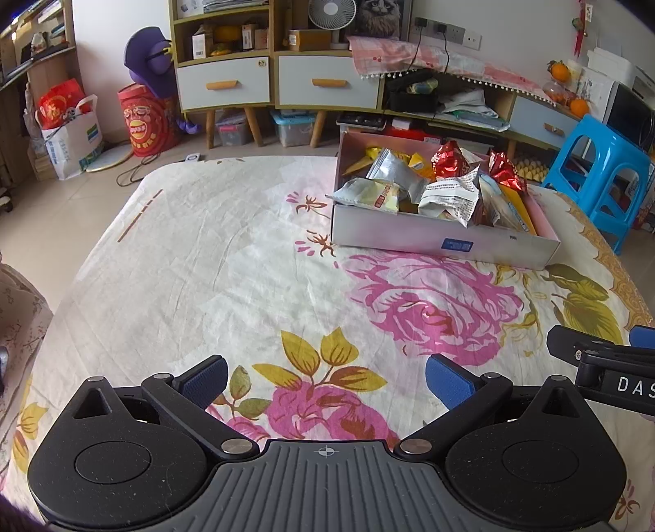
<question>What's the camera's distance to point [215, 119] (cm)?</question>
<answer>108.4</answer>
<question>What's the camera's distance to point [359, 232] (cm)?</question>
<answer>28.3</answer>
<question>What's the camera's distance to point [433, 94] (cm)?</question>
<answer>92.0</answer>
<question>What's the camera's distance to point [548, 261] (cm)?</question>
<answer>30.4</answer>
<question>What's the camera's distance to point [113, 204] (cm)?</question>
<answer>91.8</answer>
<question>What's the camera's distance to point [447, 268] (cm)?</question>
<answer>28.1</answer>
